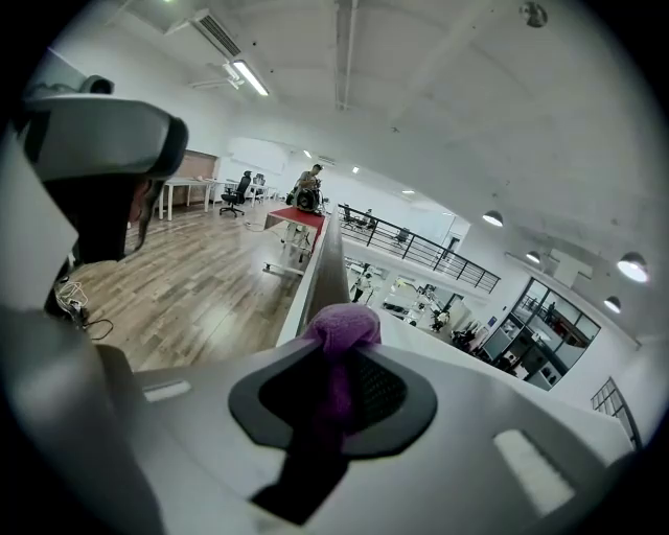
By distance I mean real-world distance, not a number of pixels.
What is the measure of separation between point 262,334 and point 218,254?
58.90 inches

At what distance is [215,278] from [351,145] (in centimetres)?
397.1

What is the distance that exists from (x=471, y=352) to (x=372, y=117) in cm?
876.2

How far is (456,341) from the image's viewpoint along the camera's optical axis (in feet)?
18.24

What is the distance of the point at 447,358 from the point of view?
4.214 feet

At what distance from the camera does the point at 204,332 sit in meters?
0.94

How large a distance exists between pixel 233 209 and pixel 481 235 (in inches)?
310.11

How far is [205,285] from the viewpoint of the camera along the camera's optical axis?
1350mm

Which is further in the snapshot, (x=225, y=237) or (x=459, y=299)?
(x=459, y=299)

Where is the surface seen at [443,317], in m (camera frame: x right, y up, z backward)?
(5.433, -2.767, -6.885)

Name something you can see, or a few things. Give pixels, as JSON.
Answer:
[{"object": "cloth", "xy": [344, 326]}, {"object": "rail", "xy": [328, 265]}]

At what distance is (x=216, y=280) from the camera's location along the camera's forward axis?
1.49 m

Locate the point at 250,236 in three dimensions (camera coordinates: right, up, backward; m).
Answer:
(-1.675, 0.508, -2.803)

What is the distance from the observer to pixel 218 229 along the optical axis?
263.1 centimetres

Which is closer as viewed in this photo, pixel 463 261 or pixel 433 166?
pixel 433 166

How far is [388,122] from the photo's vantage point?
2.90 m

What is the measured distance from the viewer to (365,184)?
7.58 metres

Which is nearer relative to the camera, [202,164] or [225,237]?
[225,237]
